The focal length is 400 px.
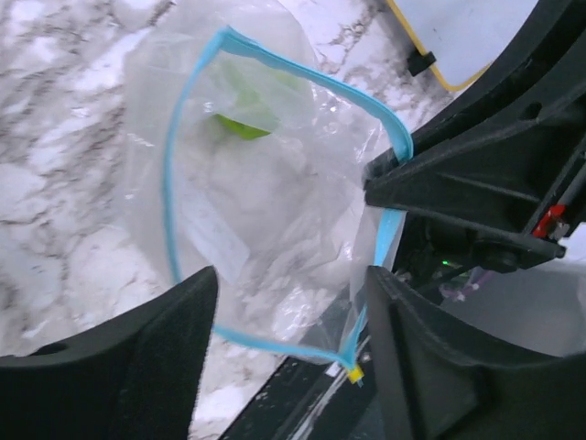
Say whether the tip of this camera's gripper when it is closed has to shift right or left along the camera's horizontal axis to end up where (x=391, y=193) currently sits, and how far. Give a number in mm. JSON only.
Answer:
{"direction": "right", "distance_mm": 49}

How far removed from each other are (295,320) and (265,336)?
0.035 metres

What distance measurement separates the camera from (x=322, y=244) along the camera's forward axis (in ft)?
1.343

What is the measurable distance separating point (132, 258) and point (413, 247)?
0.307 meters

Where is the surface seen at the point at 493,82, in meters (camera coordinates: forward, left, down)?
(0.182, -0.094, -0.065)

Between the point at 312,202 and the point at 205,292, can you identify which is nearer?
the point at 205,292

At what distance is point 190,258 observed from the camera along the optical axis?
0.337 metres

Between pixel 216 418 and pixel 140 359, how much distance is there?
31.3 centimetres

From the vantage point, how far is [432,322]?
90 mm

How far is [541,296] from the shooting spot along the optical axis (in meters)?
0.638

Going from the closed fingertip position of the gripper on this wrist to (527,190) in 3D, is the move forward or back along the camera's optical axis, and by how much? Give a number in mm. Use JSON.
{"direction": "forward", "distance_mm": 32}

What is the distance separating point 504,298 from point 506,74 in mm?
493

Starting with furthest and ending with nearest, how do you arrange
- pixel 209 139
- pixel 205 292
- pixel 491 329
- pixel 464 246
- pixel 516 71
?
pixel 491 329 > pixel 464 246 > pixel 209 139 > pixel 516 71 > pixel 205 292

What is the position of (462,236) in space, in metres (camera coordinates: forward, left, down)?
(0.430, -0.188, 0.018)

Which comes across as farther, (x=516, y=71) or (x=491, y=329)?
(x=491, y=329)

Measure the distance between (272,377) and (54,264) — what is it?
8.42 inches

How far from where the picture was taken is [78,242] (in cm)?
29.4

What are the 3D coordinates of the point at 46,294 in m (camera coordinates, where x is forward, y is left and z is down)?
(0.284, 0.174, 0.053)

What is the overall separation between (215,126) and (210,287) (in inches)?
9.56

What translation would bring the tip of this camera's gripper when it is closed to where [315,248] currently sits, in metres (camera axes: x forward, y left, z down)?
(0.256, -0.024, 0.009)

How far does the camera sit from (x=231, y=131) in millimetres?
356

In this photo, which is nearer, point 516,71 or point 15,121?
point 516,71

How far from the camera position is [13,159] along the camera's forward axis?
0.274 m

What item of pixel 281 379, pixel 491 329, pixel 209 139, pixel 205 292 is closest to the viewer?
pixel 205 292

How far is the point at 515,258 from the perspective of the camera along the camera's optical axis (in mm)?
376

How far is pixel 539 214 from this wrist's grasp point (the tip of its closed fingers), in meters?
0.124

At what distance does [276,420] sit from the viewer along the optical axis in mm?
383
